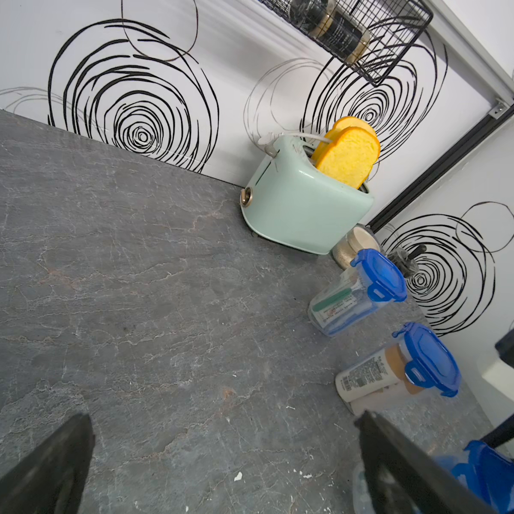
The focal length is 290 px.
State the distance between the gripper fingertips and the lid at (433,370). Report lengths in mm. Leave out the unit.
368
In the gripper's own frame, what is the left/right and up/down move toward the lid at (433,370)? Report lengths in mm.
right 256 and down 181
